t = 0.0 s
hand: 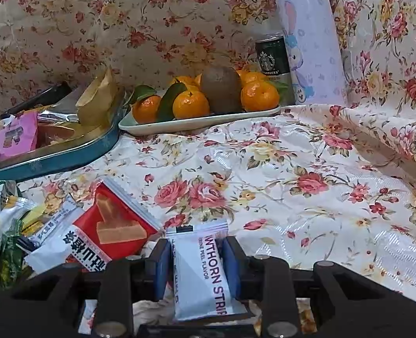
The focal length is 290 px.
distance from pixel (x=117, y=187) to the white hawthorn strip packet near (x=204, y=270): 95 millimeters
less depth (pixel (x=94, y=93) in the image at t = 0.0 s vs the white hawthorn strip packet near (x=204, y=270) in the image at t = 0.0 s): The white hawthorn strip packet near (x=204, y=270) in the image at t = 0.0 s
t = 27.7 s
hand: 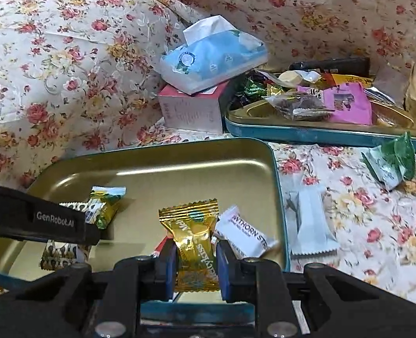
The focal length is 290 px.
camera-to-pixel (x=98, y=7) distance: 400 millimeters
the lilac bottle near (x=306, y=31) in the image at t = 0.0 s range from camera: 279 millimeters
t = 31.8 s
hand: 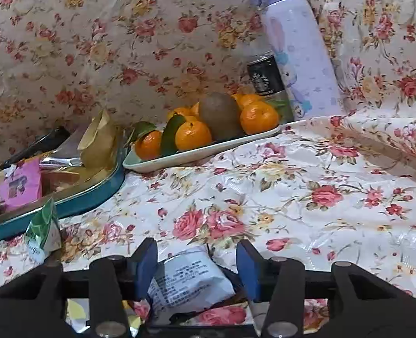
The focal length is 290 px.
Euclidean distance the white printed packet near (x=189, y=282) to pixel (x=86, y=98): 363 millimeters
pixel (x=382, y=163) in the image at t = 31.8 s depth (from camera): 220 millimeters
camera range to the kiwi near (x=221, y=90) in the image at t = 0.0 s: 325 millimeters
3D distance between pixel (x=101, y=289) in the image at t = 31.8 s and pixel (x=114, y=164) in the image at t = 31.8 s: 266 millimeters
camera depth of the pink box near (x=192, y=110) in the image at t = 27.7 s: 426 millimeters
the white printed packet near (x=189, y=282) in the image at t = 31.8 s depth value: 143 millimeters
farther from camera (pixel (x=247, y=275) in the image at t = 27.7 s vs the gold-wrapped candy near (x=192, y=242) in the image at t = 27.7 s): The gold-wrapped candy near (x=192, y=242) in the image at t = 27.7 s
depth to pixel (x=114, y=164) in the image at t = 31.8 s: 322 millimeters
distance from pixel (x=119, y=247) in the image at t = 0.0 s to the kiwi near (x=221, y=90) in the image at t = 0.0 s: 221 millimeters
